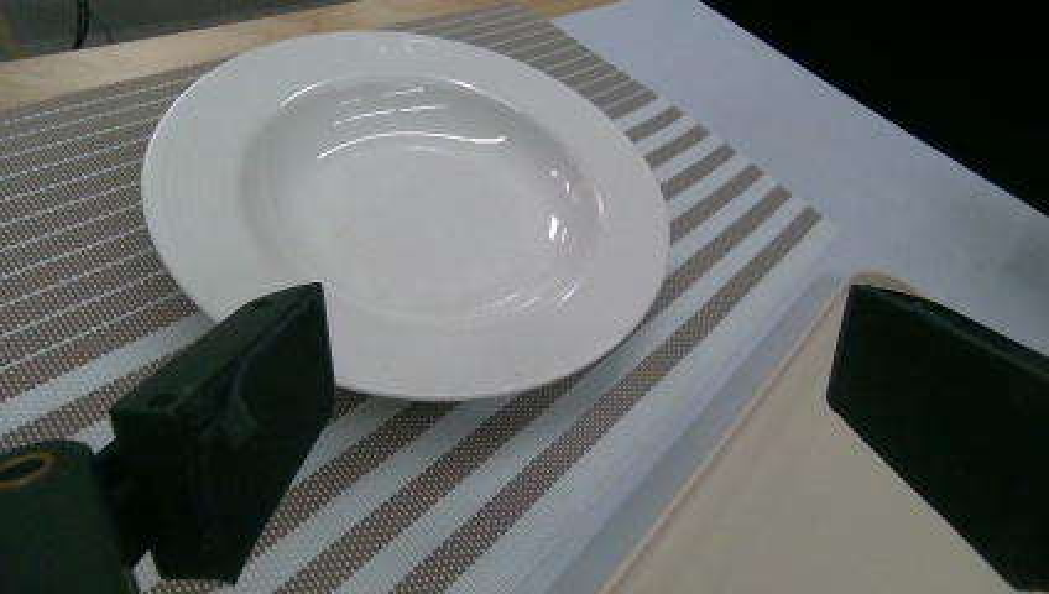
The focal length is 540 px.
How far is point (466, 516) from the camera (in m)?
0.18
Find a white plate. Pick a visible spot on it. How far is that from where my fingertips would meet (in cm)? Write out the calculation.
Where the fingertips would meet: at (572, 306), depth: about 11.2 cm
White plate: at (379, 164), depth: about 26.3 cm
Ahead = object depth - fingertip depth = 26.3 - 11.2 = 15.1 cm
Right of the fingertips: about -8.1 cm
Down from the fingertips: about -6.7 cm
Straight-line distance = sqrt(ahead^2 + right^2 + down^2) = sqrt(15.1^2 + (-8.1)^2 + (-6.7)^2) = 18.4 cm
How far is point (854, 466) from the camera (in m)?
0.23
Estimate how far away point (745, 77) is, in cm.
43.7
